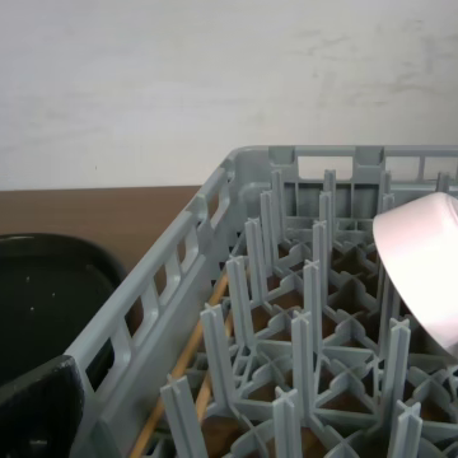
Which side of the fingers is the white bowl at (449,271) on, and how far over (inches)? Roughly is fine. Tell me briefly.
Looks like 4 inches to the right.

The white bowl at (449,271): still ahead of the fingertips after they advance 2.5 inches in the direction they face? (Y/N)
Y

